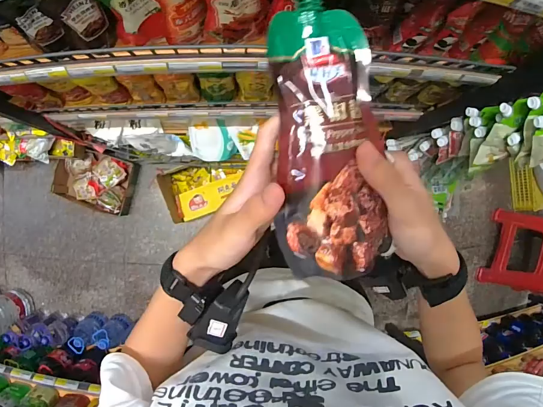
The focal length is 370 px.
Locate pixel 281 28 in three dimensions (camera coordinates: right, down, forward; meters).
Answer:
(0.009, -0.112, 0.218)

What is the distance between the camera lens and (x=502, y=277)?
4.385 feet

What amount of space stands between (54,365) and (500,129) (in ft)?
4.505

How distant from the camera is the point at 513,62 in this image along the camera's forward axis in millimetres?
487

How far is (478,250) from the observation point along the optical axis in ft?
4.702

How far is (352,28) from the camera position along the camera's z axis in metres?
0.231

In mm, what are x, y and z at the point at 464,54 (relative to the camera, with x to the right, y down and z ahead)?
(310, -216, 480)

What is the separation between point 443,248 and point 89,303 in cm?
145.9

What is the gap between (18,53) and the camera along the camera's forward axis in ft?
1.497

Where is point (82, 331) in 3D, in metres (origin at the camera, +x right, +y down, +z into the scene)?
(-0.678, 0.499, 1.180)

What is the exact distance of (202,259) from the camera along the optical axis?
0.918 feet

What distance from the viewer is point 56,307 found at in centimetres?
133.8

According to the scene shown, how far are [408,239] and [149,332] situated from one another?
0.253 metres

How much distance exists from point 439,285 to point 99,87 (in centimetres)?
71.9

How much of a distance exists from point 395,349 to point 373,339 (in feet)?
0.096

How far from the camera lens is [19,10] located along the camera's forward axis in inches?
12.79

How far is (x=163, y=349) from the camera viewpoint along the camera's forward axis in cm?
33.7
